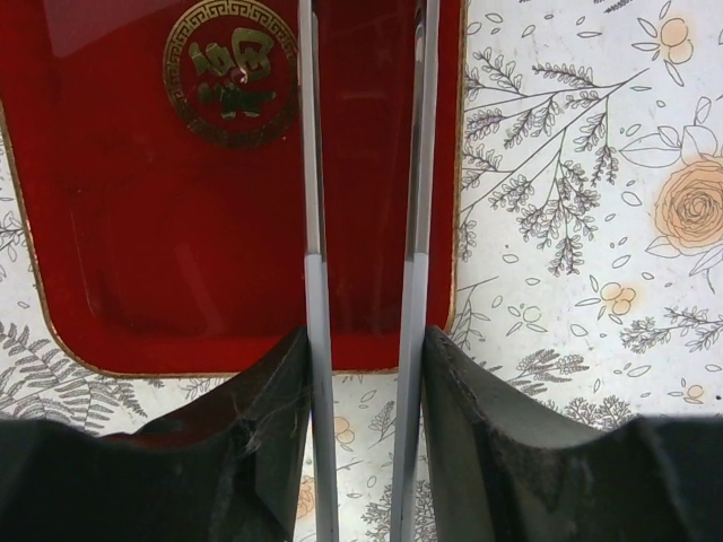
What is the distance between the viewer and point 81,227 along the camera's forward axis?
206 mm

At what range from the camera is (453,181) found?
0.192 meters

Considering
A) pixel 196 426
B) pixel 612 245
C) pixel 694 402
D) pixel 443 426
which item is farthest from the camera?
pixel 694 402

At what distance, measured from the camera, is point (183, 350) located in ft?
0.706

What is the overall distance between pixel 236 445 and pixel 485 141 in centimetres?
16.8

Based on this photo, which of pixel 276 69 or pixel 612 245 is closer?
pixel 276 69

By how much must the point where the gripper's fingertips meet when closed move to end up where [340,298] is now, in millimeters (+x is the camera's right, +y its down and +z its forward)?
(-11, -8, 68)

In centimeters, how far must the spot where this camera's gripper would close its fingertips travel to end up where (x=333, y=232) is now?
7.1

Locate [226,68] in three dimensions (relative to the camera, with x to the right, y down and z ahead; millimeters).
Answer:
(-52, -79, 190)

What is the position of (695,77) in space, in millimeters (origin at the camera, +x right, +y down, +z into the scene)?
(134, -78, 192)

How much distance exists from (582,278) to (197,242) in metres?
0.170

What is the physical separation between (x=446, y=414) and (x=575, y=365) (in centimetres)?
16.2

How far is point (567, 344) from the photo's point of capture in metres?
0.226

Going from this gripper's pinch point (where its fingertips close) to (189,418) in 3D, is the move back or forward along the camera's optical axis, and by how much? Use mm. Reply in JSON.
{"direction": "back", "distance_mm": 70}

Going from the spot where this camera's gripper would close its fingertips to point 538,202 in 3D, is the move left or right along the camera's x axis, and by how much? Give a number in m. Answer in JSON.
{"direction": "right", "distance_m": 0.074}

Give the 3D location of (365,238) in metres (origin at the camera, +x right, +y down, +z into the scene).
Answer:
(0.002, -0.014, 0.210)

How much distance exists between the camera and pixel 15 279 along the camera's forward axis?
0.216 m

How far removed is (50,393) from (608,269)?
10.47 inches

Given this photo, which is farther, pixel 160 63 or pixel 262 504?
pixel 160 63

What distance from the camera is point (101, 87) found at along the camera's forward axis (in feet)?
0.631

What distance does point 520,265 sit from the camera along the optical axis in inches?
8.46

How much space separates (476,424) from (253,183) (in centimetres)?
15.5

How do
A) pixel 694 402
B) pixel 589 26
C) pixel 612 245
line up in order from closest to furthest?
pixel 589 26, pixel 612 245, pixel 694 402

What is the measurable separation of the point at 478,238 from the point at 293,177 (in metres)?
0.083

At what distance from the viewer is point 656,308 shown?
22.1 centimetres

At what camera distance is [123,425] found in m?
0.238
